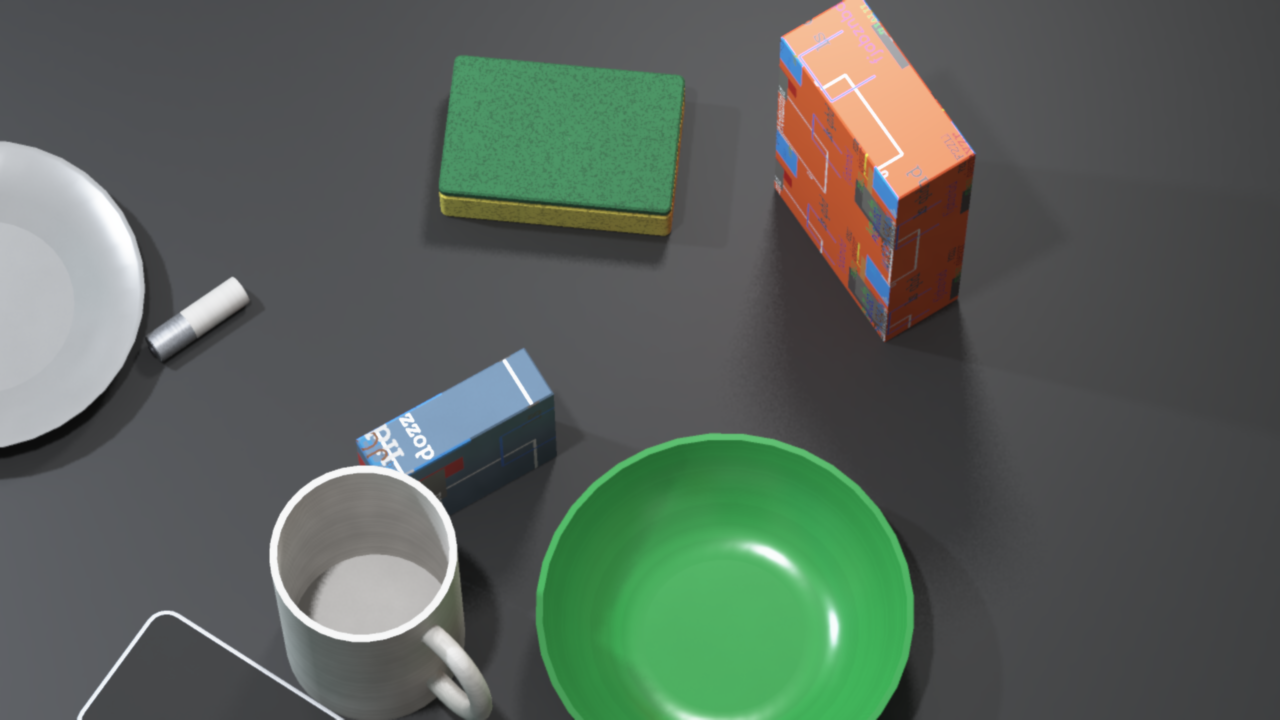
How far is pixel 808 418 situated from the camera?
2.616 meters

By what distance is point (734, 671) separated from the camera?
2.566 metres

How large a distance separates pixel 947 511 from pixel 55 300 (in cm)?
42.5

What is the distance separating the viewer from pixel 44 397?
2609 millimetres

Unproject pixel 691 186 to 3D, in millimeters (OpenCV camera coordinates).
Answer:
(24, -81, 2660)

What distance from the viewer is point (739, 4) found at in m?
2.695

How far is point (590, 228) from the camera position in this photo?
104.32 inches

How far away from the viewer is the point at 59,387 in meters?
2.611

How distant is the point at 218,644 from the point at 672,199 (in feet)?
0.970

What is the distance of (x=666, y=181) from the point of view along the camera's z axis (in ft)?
8.624

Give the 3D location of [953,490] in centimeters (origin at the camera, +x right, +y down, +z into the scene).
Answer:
(14.4, 6.0, 260.3)

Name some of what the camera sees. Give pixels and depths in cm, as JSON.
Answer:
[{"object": "box", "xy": [471, 434], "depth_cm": 252.9}, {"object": "battery", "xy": [197, 319], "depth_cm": 262.1}]

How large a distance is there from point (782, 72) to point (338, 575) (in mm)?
307

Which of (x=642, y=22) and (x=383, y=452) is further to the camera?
(x=642, y=22)

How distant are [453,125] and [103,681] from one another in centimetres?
30.8

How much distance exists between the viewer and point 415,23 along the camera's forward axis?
269.3cm
